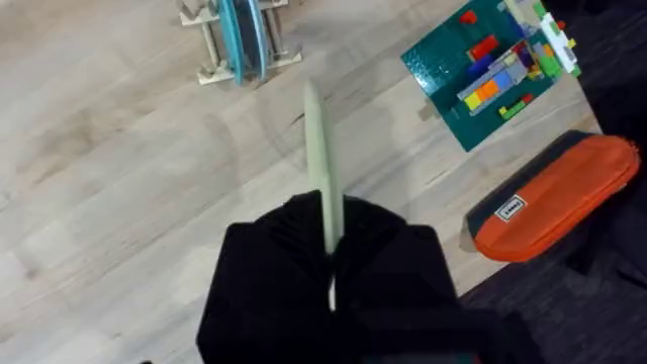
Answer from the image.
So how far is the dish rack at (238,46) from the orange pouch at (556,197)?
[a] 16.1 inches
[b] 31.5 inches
[a]
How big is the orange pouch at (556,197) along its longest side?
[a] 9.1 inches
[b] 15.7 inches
[a]
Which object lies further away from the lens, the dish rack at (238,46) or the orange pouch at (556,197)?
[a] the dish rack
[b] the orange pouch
[b]
